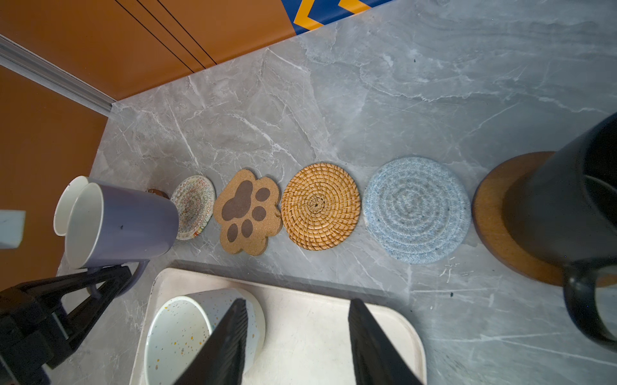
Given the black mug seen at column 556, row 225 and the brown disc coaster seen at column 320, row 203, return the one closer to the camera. black mug
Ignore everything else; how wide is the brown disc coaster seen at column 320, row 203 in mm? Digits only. 105
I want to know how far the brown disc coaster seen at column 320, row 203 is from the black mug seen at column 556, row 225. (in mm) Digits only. 197
